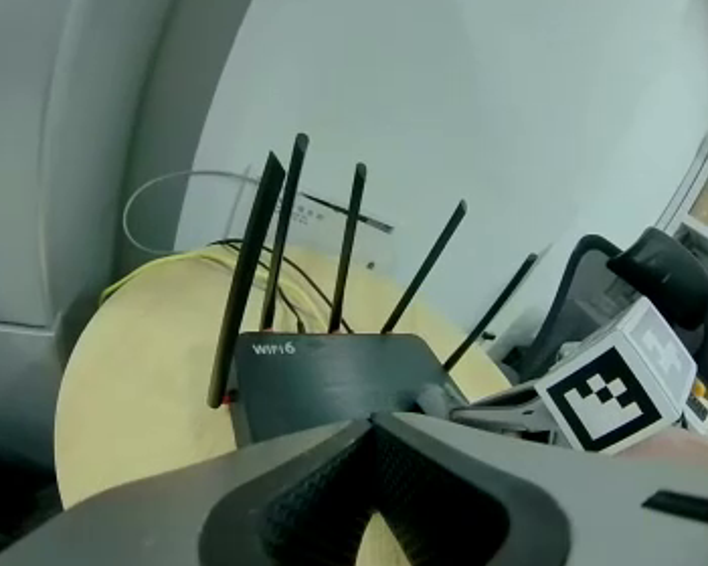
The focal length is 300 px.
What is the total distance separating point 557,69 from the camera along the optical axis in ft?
1.587

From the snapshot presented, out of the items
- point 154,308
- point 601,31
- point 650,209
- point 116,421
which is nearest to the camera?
point 116,421

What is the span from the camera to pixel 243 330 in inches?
13.46

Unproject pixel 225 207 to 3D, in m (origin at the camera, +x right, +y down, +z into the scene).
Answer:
(-0.237, -0.137, 0.529)

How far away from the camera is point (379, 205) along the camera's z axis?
59.8 centimetres

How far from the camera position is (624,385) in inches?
5.19

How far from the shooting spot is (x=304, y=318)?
1.332 ft

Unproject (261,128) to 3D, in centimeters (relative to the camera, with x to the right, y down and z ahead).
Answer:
(-15.8, -25.7, 46.4)

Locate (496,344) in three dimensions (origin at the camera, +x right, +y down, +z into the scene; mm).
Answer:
(669, 301, 1343)

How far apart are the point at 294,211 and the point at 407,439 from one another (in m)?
0.516

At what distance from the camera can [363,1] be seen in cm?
36.7

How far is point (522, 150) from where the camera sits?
1.931 feet

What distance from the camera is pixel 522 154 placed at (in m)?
0.596

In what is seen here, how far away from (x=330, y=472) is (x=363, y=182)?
223 millimetres

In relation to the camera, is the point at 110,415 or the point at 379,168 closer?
the point at 110,415

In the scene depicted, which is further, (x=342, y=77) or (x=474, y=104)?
(x=474, y=104)

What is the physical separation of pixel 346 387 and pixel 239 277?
0.509 ft

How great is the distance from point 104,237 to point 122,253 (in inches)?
5.24

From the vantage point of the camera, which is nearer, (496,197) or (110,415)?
(110,415)

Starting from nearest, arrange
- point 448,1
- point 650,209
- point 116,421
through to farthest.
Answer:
point 116,421 → point 448,1 → point 650,209

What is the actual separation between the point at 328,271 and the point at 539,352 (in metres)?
0.660

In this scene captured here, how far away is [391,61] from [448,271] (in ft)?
1.650

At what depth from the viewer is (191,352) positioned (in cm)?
28.4
